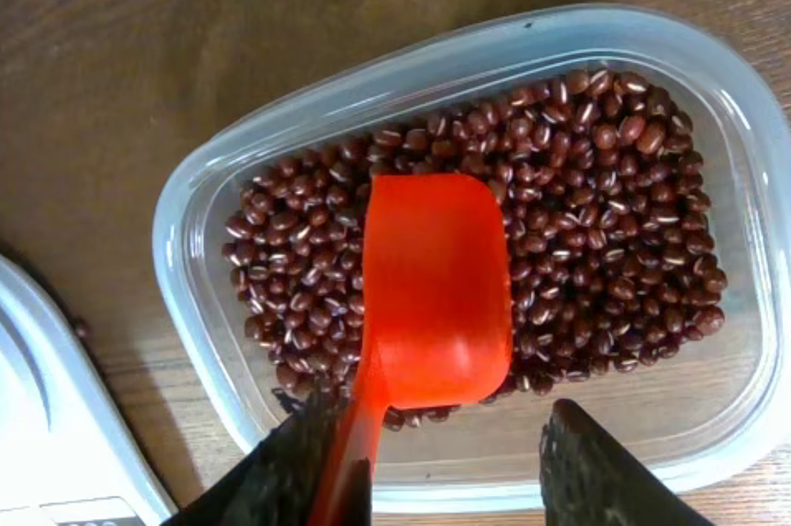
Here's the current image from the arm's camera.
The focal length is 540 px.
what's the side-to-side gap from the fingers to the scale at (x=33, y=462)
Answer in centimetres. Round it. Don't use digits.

left by twenty-one centimetres

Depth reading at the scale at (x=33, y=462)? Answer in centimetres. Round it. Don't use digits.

twenty-seven centimetres

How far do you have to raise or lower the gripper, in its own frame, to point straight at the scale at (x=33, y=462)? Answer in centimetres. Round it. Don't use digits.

down by fifteen centimetres

